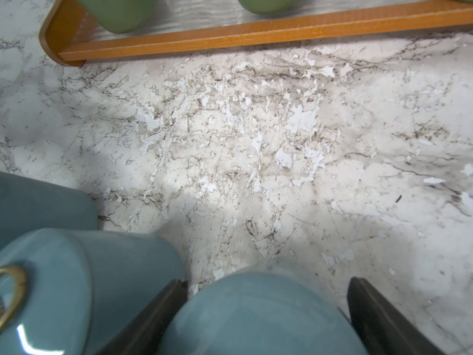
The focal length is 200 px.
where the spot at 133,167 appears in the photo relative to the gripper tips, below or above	Above
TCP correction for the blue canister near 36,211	Left 158 mm; up 6 mm
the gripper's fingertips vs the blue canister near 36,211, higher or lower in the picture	Lower
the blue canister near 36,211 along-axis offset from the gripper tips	51 mm
